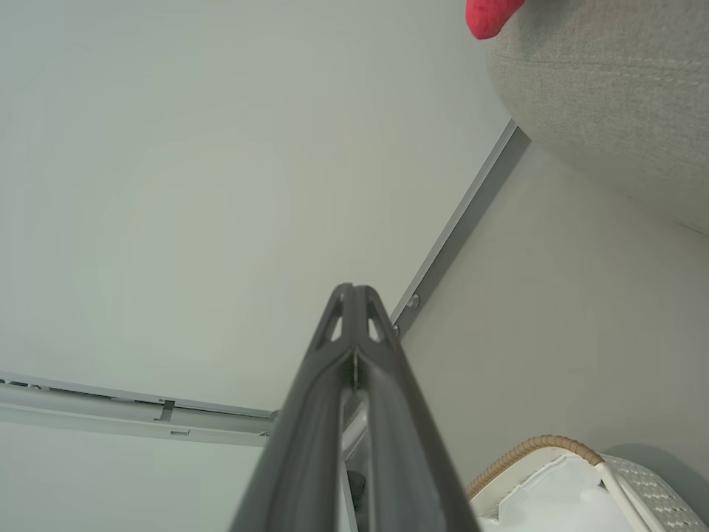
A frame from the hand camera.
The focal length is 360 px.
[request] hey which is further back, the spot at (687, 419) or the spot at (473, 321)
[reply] spot at (473, 321)
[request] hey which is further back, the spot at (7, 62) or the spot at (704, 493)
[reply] spot at (7, 62)
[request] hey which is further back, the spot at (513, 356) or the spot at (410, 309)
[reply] spot at (410, 309)
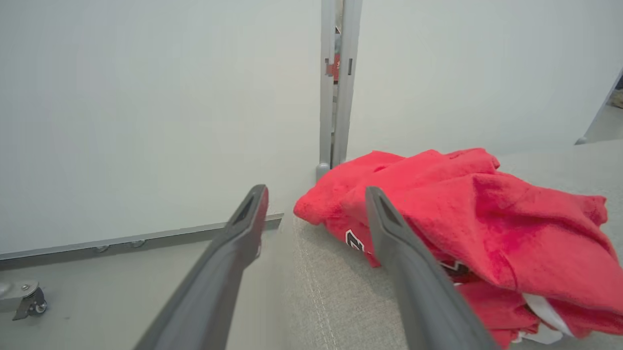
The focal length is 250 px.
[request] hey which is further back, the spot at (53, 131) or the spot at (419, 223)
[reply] spot at (53, 131)
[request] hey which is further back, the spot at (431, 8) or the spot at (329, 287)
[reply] spot at (431, 8)
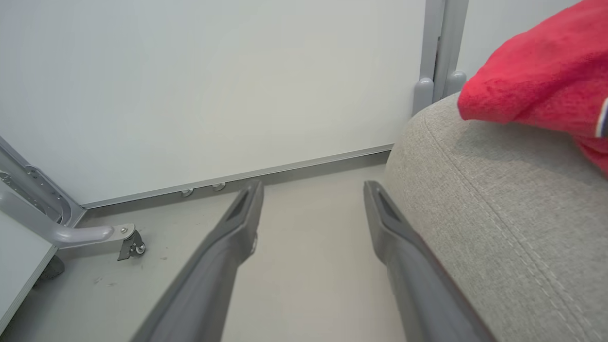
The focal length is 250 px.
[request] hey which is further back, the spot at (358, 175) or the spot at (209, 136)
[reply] spot at (358, 175)
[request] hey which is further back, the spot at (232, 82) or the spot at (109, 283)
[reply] spot at (109, 283)
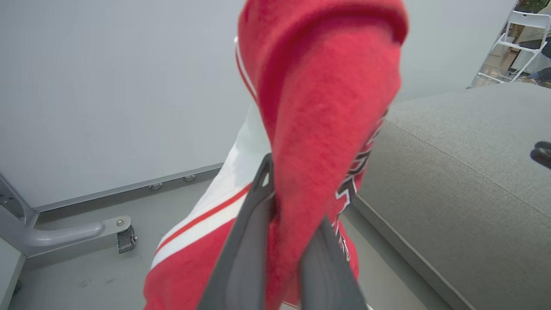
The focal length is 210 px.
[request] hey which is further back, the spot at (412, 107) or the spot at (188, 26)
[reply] spot at (412, 107)
